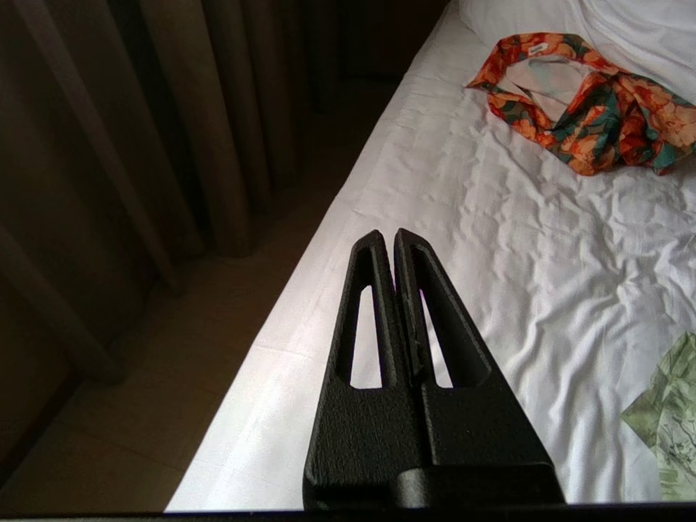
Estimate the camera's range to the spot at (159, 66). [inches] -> That's 44.2 inches.
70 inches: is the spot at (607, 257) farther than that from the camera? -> no
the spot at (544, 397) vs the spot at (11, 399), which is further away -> Farther: the spot at (11, 399)
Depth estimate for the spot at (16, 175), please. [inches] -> Its depth is about 34.8 inches.
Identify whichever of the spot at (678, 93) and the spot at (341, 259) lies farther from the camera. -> I'd go with the spot at (678, 93).
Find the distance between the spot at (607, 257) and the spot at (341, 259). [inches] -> They're about 16.7 inches apart.
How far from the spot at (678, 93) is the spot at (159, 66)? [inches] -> About 43.8 inches, straight-line.
